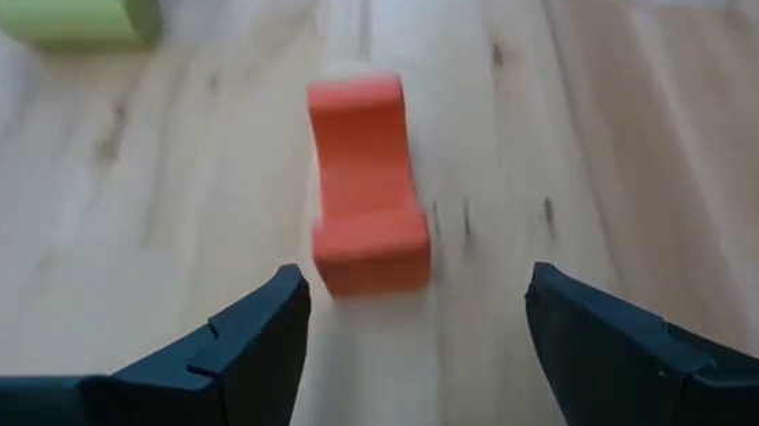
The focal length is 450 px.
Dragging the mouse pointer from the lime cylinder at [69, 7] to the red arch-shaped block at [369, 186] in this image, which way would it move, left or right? Right
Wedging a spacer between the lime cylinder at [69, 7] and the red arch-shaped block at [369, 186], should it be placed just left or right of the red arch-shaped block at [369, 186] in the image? Left
